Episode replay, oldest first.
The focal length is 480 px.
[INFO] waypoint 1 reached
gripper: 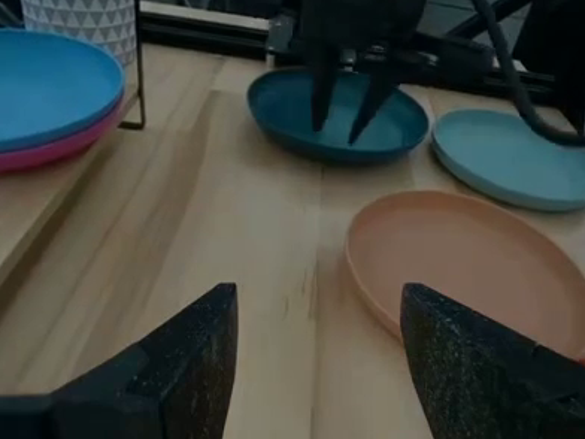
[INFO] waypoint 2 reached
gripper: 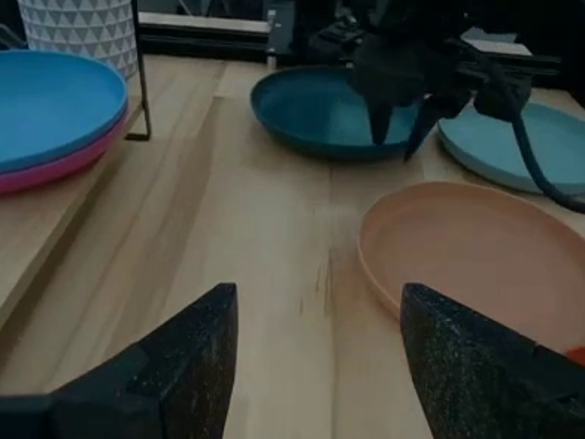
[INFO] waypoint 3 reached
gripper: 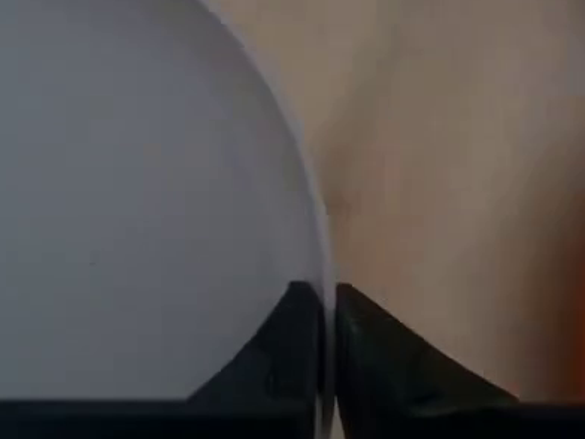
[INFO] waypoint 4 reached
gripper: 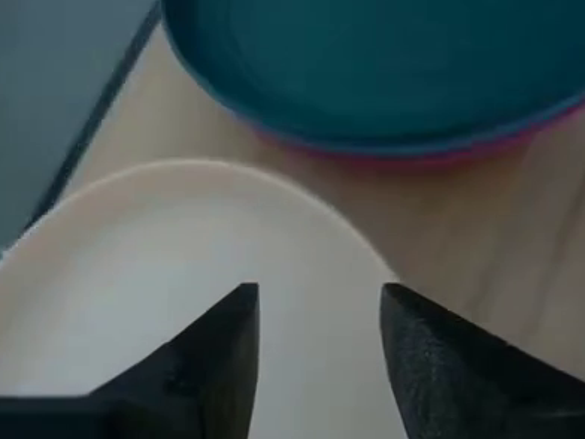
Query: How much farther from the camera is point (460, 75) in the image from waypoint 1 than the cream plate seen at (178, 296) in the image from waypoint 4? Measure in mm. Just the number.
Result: 133
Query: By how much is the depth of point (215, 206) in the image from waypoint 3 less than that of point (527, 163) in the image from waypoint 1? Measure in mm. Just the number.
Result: 416
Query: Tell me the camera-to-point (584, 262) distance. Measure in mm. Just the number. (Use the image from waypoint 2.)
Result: 378
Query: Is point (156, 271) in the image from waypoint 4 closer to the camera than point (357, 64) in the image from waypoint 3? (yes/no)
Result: No.
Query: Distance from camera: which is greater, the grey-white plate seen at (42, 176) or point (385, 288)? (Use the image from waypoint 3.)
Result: point (385, 288)
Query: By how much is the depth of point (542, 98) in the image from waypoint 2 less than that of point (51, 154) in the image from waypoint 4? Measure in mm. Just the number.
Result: 722
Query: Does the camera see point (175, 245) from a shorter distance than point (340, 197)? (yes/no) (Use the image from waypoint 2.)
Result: Yes.
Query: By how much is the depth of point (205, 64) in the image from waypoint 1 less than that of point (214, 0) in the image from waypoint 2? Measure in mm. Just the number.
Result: 2304
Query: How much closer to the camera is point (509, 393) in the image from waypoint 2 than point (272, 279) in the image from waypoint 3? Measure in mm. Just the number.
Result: 51
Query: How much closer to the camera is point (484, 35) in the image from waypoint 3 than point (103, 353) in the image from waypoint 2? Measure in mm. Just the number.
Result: 125
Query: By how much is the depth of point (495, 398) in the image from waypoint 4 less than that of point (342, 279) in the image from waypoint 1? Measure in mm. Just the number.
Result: 295
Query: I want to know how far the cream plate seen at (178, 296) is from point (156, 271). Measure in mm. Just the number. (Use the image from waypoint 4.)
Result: 14
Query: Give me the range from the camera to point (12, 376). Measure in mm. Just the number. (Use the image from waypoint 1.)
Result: 257
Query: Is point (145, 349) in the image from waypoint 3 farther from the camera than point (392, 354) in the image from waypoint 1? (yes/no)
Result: No.
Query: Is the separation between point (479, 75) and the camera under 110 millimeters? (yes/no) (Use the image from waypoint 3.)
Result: No.
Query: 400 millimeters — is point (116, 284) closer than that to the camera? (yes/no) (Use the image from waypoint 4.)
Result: Yes.
